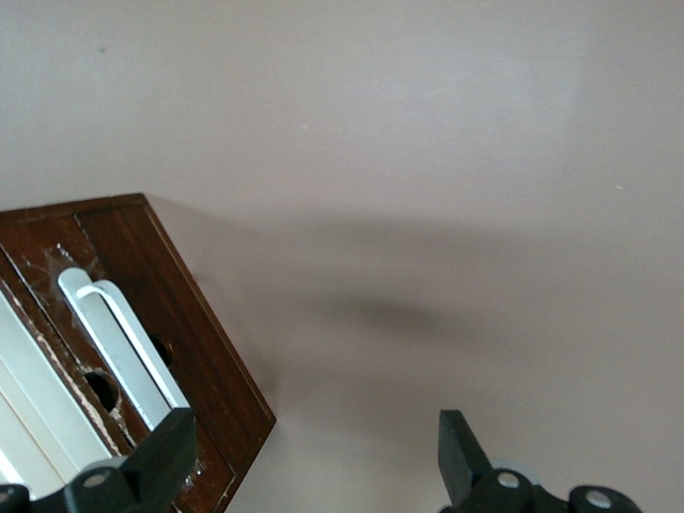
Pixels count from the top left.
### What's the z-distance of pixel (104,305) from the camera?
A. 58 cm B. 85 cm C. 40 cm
C.

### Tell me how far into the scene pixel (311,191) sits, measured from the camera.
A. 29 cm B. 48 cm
B.

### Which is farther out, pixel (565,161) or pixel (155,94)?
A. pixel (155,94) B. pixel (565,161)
A.

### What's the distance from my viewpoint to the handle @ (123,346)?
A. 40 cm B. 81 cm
A.

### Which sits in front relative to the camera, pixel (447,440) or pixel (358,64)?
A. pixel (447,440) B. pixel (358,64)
A.

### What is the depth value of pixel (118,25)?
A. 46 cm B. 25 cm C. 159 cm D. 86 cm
A.

